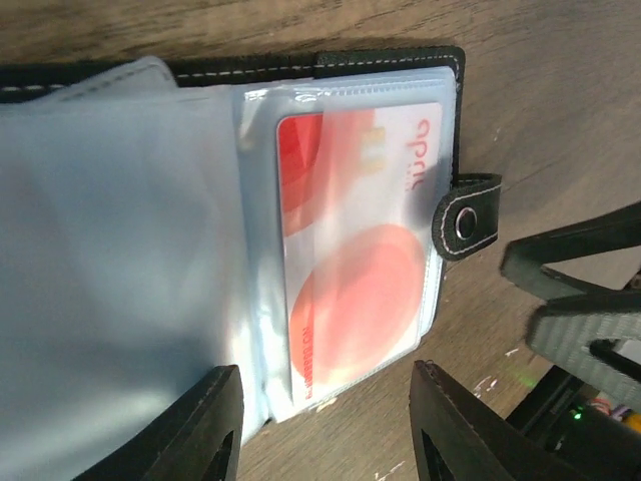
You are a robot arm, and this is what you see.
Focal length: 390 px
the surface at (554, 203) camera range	21 centimeters.
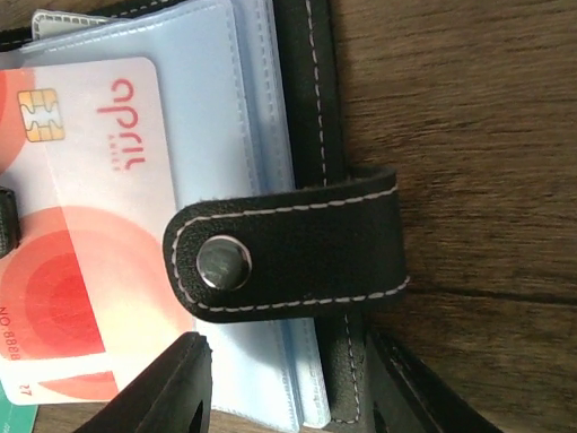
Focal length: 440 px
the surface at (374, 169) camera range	9 centimeters.
